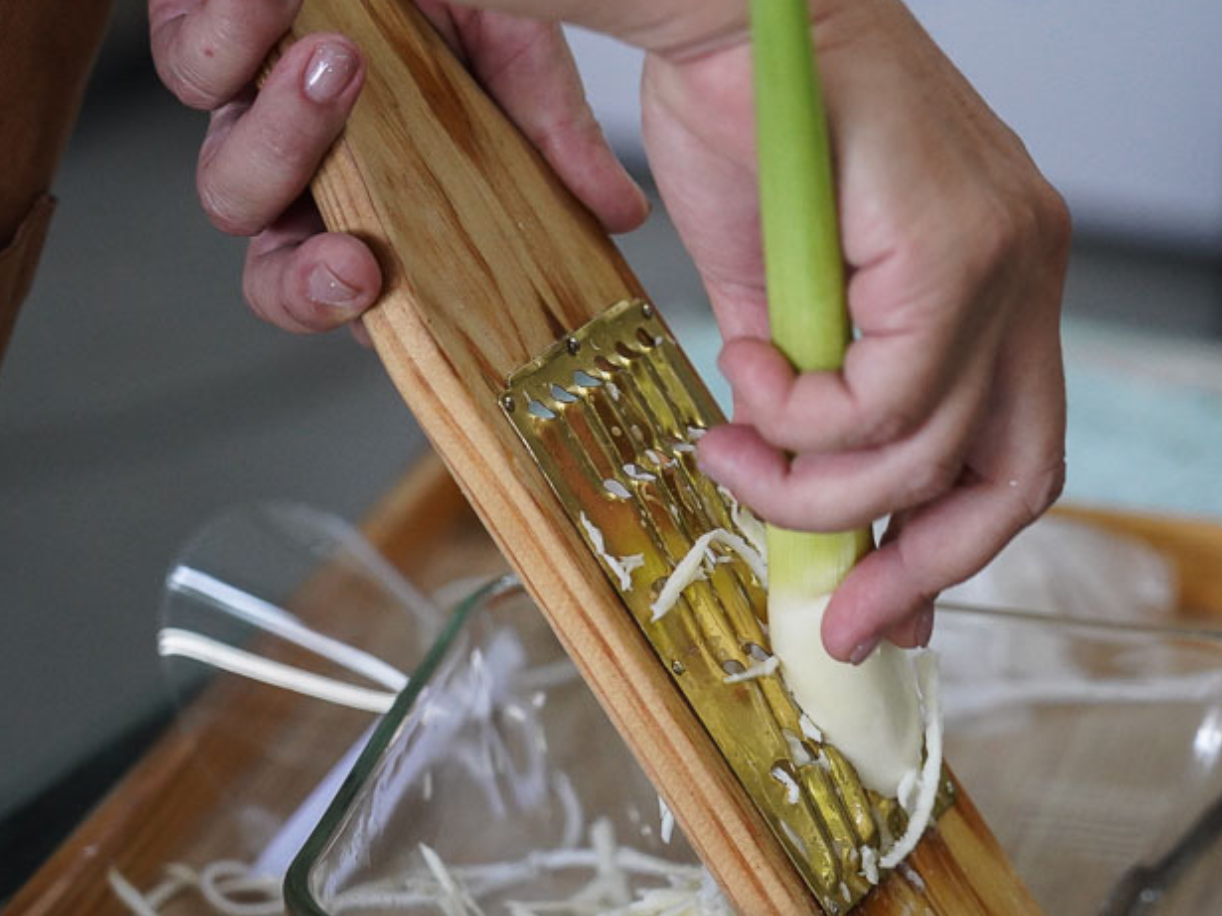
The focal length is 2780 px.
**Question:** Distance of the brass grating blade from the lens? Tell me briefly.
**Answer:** Close to 0.593 meters.

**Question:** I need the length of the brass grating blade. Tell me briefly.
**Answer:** Around 0.134 meters long.

